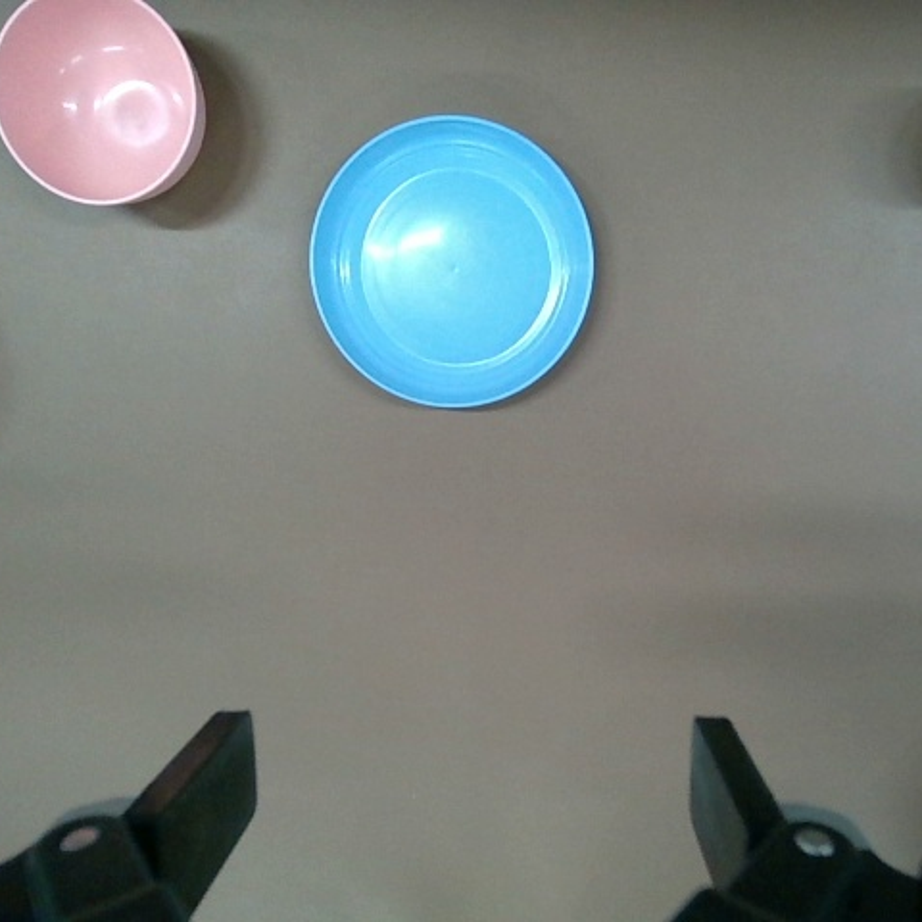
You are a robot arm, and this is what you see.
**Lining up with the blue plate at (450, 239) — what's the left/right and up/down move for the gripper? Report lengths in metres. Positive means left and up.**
+0.04, +0.18

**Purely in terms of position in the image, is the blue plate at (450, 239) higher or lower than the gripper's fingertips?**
higher

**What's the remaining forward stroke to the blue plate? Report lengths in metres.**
0.39

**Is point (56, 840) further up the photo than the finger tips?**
no

